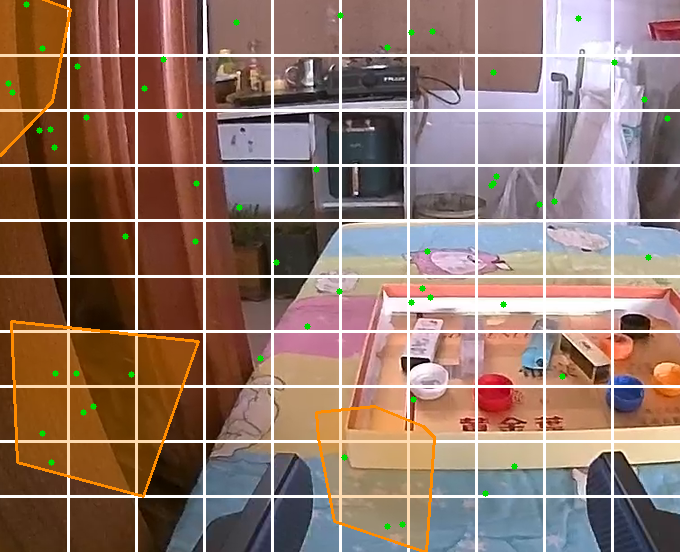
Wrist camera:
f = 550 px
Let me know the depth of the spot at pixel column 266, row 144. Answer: Approximately 6 ft.
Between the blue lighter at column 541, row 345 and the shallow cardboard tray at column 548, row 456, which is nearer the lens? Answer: The shallow cardboard tray.
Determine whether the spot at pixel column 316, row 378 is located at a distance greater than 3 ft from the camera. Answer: No.
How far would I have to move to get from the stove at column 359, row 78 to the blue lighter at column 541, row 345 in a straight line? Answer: Approximately 5 ft.
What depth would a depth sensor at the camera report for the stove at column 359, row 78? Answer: Approximately 6 ft.
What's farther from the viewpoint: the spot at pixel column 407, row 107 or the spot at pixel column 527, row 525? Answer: The spot at pixel column 407, row 107.
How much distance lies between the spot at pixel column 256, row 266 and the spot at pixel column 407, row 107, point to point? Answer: Approximately 3 ft.
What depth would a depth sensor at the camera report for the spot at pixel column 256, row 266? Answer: Approximately 7 ft.
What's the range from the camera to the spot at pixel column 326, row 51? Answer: Approximately 7 ft.
